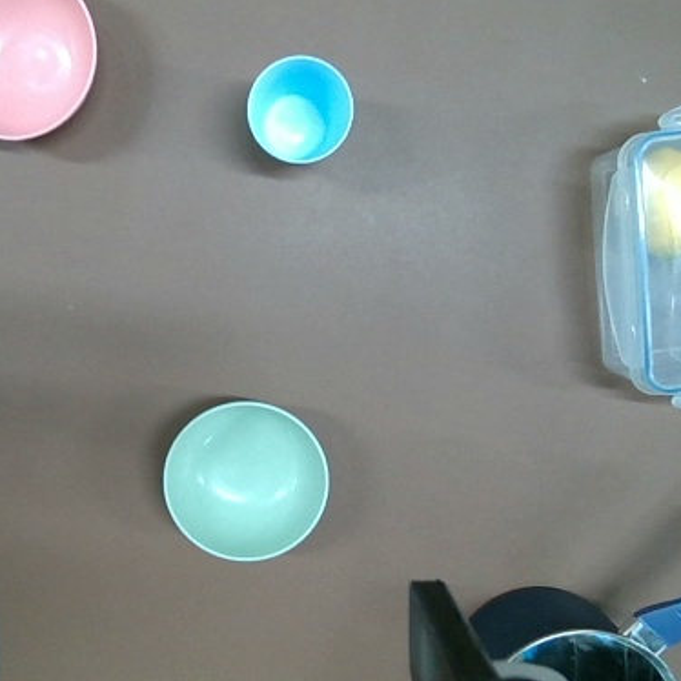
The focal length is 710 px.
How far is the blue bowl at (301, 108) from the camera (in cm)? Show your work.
Real span ≈ 8.3 cm
Opposite edges: (300, 55), (300, 162)
Span in the image = 162 - 55 = 107 px
Depth = focal length × real span / span in the image = 710 × 8.3 / 107 = 55.1 cm
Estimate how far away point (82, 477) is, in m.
0.626
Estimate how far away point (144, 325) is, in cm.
60.7
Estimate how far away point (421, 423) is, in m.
0.614
